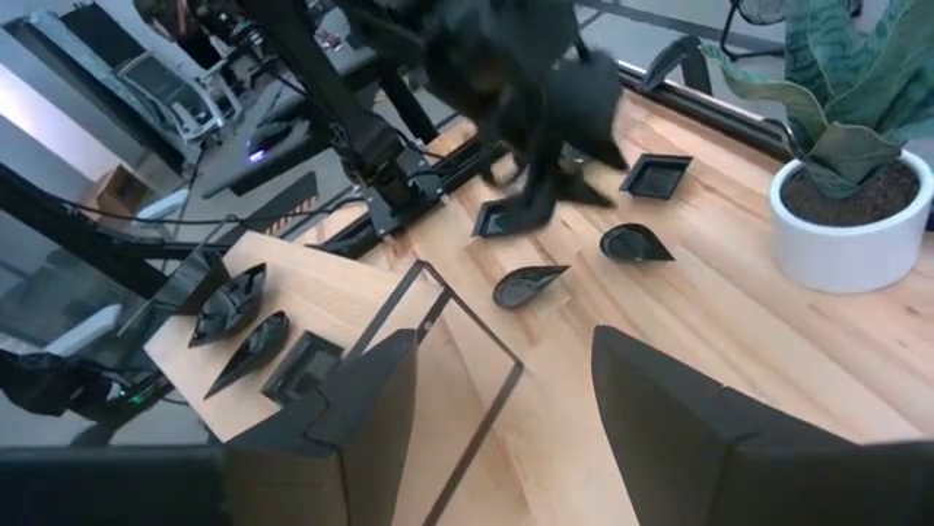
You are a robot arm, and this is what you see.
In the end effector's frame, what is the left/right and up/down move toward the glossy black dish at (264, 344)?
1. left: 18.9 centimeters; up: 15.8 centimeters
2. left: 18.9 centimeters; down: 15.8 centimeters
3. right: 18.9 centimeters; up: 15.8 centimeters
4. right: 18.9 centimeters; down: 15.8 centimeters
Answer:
2
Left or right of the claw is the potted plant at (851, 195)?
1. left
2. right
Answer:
2
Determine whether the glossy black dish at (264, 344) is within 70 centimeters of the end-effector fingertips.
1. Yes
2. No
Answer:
1
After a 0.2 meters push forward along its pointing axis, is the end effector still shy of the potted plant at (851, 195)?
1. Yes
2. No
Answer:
1
